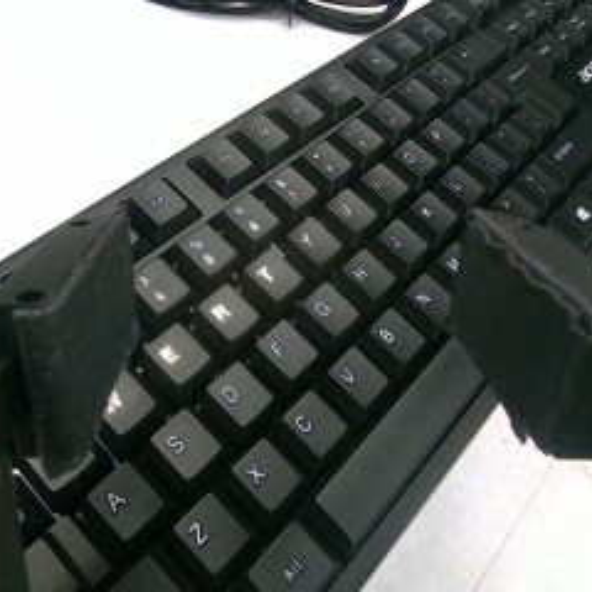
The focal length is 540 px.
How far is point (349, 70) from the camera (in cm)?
21.2
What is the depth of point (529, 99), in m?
0.22
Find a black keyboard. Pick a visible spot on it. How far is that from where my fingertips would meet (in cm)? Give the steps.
Where the fingertips would meet: at (282, 272), depth ~ 10.8 cm
Black keyboard: at (304, 400), depth ~ 14.3 cm
Ahead = object depth - fingertip depth = 14.3 - 10.8 = 3.5 cm
Right of the fingertips ~ 0.7 cm
Down from the fingertips ~ 3.3 cm
Straight-line distance = sqrt(ahead**2 + right**2 + down**2) = sqrt(3.5**2 + 0.7**2 + 3.3**2) = 4.9 cm
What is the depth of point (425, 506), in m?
0.15
